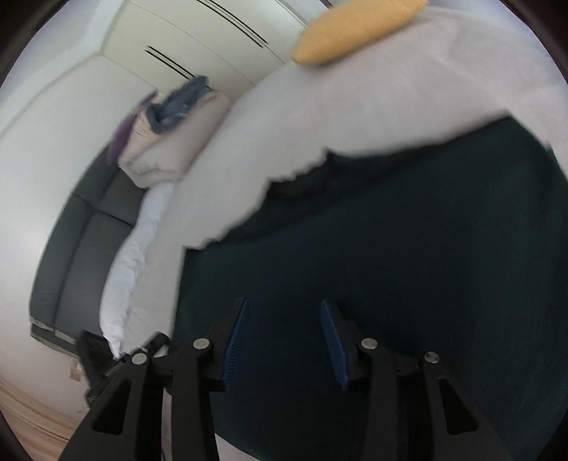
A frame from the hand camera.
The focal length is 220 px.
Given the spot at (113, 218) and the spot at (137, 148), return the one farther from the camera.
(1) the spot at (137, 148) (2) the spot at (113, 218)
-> 2
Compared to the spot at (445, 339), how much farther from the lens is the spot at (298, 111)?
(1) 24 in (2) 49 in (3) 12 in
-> 3
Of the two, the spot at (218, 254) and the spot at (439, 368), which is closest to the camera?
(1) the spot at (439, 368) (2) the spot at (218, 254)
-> 1
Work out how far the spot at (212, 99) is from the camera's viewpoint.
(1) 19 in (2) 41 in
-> 2
